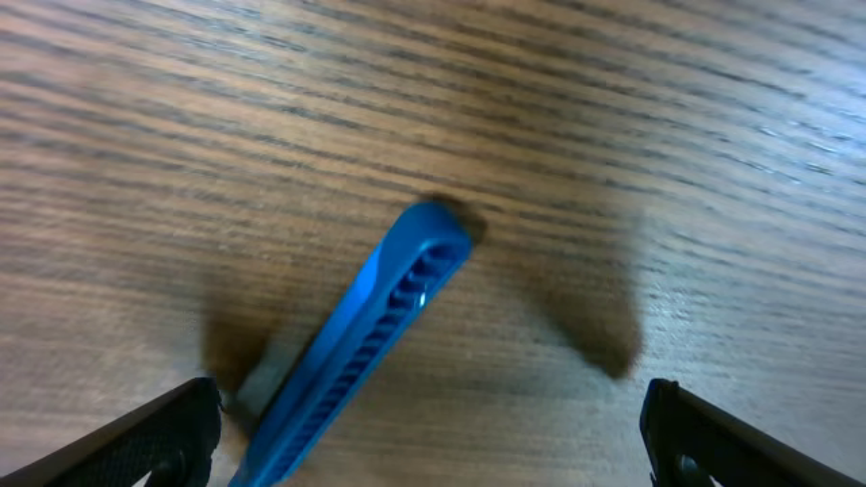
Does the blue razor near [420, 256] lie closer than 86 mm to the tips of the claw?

yes

